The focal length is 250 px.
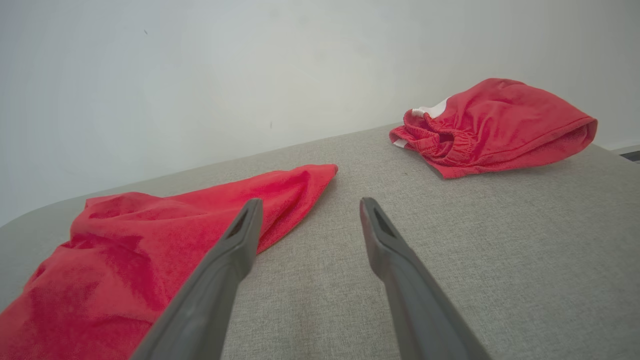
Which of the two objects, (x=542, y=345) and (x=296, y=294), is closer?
(x=542, y=345)

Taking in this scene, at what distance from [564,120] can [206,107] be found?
0.584 meters

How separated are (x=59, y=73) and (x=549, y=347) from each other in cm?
83.2

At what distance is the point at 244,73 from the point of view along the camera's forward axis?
1.661ft

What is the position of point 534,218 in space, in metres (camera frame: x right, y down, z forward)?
(0.178, 0.032, 0.197)

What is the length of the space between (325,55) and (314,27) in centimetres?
5.4

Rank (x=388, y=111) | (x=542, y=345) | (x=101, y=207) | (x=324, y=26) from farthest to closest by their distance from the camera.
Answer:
1. (x=388, y=111)
2. (x=324, y=26)
3. (x=101, y=207)
4. (x=542, y=345)

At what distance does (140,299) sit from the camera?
0.506 ft

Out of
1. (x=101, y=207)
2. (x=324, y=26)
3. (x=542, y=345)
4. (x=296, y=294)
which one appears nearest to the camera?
(x=542, y=345)

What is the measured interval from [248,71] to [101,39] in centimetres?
29.3

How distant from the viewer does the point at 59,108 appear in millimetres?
520

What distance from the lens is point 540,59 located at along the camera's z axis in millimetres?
509

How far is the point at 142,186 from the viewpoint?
41.0 cm

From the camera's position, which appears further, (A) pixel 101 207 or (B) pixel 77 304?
(A) pixel 101 207

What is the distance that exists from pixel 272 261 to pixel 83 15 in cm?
61.1

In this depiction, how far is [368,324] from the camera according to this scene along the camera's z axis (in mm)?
158

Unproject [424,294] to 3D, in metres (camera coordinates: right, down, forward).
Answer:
(0.029, 0.032, 0.068)

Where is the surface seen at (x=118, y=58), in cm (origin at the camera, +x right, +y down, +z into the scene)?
(-41.1, -24.7, 47.8)

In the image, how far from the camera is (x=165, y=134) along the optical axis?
0.562 metres

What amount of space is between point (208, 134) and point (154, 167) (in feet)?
0.566

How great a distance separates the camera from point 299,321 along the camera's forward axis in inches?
6.62

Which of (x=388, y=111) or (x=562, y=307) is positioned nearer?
(x=562, y=307)

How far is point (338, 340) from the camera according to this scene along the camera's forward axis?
0.154 metres
